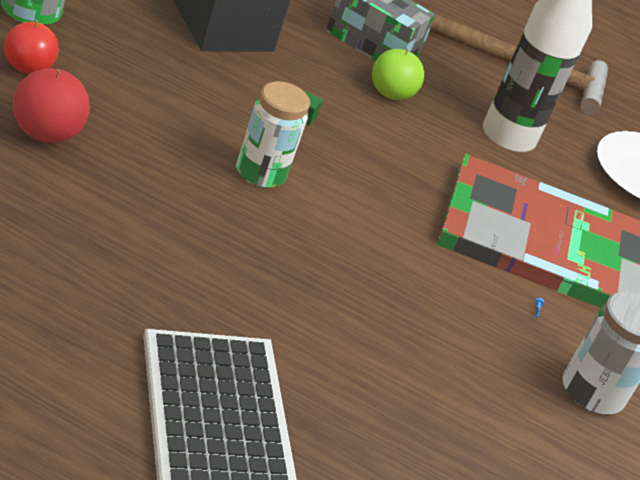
Where along the depth axis is the jar near (273, 134), counting from the camera? Roughly 1.64 meters.
Could you estimate how far the box near (380, 25) is from the camera? Roughly 1.95 meters.
distance from camera to the spot at (42, 454)? Roughly 1.32 meters.
depth from camera for the spot at (585, 58) Roughly 2.15 meters.
i need the depth for the spot at (570, 307) Roughly 1.69 meters.
I want to know how far the box near (380, 25) is from the spot at (337, 234). Roughly 0.40 meters.
I'd like the distance from the camera to the spot at (337, 234). Roughly 1.67 meters.
I'd like the distance from the camera to the spot at (585, 421). Roughly 1.55 meters.
